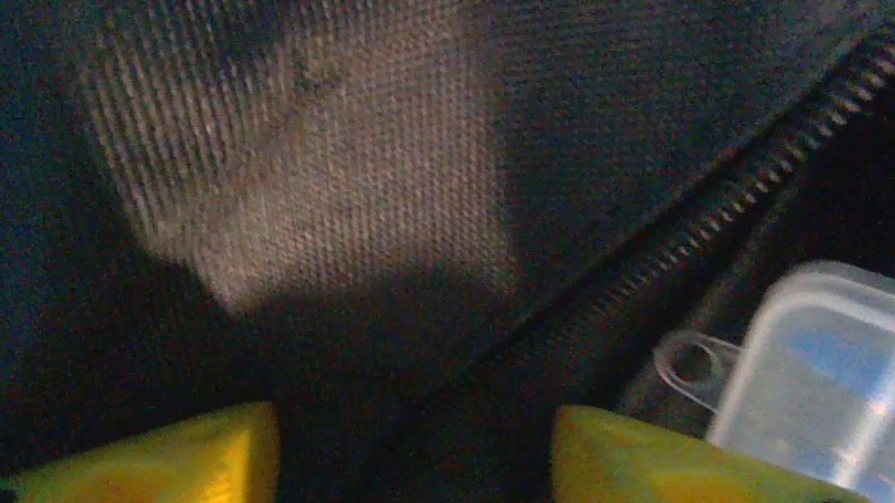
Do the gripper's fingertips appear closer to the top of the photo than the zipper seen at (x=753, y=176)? No.
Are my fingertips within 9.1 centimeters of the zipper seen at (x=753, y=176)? Yes.
